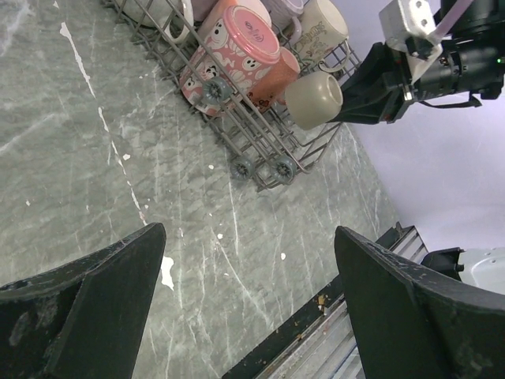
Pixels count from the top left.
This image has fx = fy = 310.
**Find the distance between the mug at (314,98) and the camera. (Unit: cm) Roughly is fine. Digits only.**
37

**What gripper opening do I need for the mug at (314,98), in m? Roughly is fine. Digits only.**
0.07

